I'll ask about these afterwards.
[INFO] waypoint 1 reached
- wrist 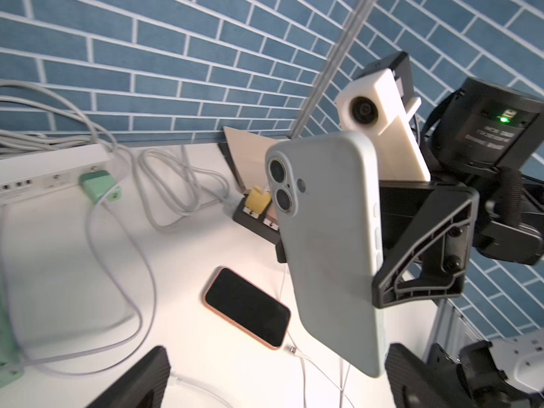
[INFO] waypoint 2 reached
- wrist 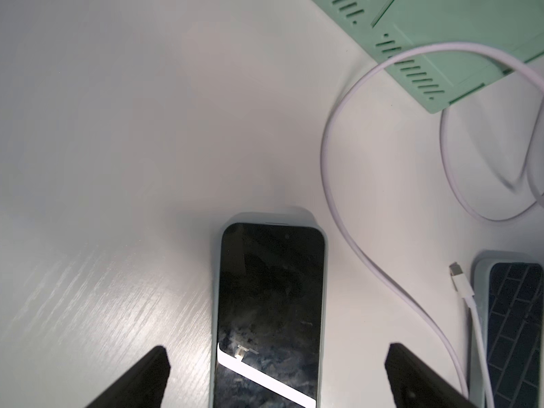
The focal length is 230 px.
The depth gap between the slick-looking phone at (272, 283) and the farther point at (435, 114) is 4 cm.
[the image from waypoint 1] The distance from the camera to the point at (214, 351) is 32 cm.
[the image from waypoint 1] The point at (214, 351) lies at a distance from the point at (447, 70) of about 77 cm.
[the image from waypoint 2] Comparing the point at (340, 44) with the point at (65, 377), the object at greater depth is the point at (340, 44).
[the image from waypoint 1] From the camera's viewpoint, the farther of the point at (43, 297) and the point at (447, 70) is the point at (447, 70).
